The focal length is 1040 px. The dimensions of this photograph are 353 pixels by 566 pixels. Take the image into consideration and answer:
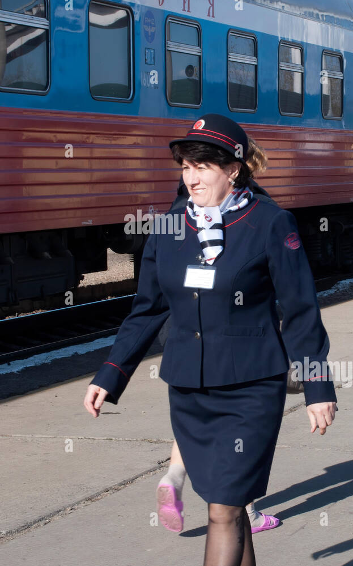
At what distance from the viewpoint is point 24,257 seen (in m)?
8.71

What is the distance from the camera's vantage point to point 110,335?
30.1 feet

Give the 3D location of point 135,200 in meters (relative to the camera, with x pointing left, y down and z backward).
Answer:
(0.37, -0.76, -9.47)

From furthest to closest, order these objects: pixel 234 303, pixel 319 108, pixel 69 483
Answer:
pixel 319 108 → pixel 69 483 → pixel 234 303

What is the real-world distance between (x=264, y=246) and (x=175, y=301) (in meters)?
0.33

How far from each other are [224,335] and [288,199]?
9141mm

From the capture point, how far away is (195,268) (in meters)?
3.17

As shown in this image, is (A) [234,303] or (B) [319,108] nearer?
(A) [234,303]

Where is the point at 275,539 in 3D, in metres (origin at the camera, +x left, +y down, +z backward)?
(-0.39, 1.02, -4.19)

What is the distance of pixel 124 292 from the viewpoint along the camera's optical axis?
40.7 ft

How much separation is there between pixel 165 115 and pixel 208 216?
6.75m

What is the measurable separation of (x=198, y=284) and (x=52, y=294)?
20.4 ft

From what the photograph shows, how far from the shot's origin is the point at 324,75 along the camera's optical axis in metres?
13.2

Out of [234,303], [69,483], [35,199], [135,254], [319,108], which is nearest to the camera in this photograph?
[234,303]

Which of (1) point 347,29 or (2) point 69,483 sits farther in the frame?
(1) point 347,29

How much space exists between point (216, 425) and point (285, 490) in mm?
1771

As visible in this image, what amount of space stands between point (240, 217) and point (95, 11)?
6001mm

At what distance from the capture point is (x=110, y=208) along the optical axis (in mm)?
9130

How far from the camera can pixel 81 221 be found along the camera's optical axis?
880 centimetres

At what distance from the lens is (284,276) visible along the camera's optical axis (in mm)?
3120

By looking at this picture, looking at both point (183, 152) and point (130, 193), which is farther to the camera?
point (130, 193)

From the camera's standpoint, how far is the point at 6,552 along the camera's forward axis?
4.01 meters

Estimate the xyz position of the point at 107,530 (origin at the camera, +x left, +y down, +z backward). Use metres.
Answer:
(0.28, 1.00, -4.23)
